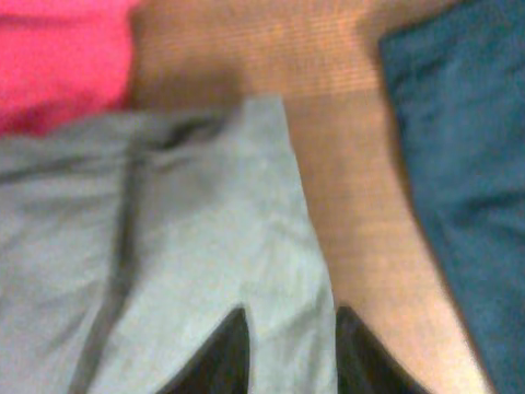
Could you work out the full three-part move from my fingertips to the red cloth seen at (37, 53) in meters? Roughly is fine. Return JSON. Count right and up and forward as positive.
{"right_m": -0.12, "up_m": 0.06, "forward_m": 0.11}
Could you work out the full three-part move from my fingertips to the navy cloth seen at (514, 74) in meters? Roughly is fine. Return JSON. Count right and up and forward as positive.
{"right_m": 0.11, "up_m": 0.05, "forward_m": 0.11}
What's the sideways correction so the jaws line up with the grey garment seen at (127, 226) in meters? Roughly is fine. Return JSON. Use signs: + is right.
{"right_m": -0.08}
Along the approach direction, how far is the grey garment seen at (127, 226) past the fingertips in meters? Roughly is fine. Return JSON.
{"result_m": 0.07}
